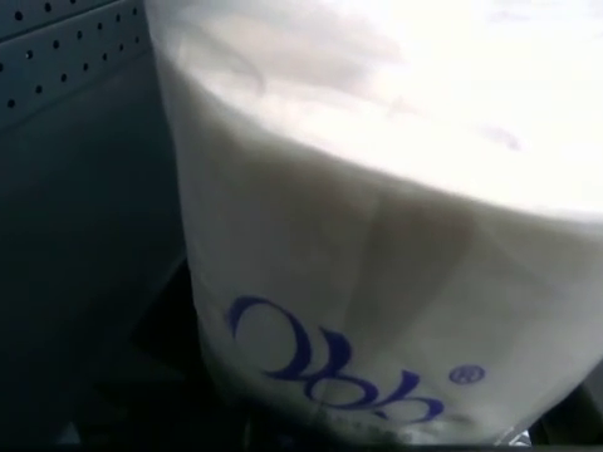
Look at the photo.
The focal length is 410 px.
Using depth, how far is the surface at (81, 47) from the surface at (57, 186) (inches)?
5.7 in.

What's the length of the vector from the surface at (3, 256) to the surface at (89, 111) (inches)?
5.3 in.

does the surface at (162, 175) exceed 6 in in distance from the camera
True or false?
True.

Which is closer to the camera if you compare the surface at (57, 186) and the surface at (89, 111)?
The surface at (57, 186).

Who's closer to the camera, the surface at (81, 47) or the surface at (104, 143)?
The surface at (104, 143).

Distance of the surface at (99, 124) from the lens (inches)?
11.6 in.

